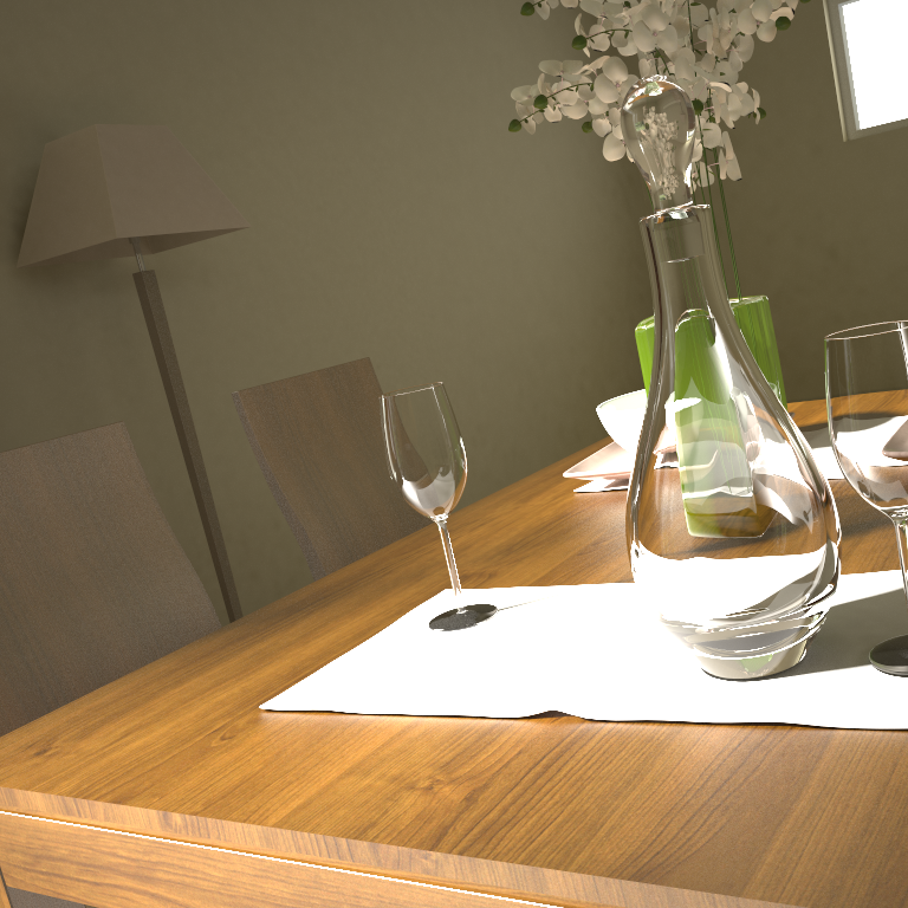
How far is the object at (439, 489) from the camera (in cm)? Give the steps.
Opposite edges: (410, 389), (464, 629)
Actual span: about 23.8 cm
Apparent span = sqrt((464 - 410)^2 + (629 - 389)^2) = 246 px
Focal length: about 1050 px
Depth = focal length * actual span / apparent span = 1050 * 23.8 / 246 = 101.6 cm
